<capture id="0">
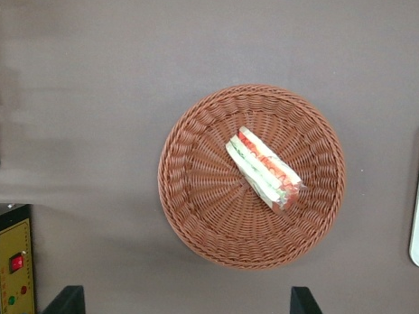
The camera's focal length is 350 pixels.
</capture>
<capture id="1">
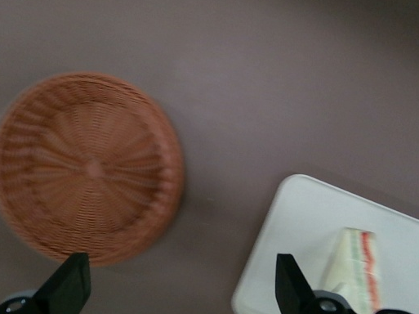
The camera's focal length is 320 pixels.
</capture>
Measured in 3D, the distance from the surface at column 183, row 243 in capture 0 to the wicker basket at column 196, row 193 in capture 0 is 3.8 inches.
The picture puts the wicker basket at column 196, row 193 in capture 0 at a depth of 23.3 inches.
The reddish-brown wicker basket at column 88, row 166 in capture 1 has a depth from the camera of 20.2 inches.
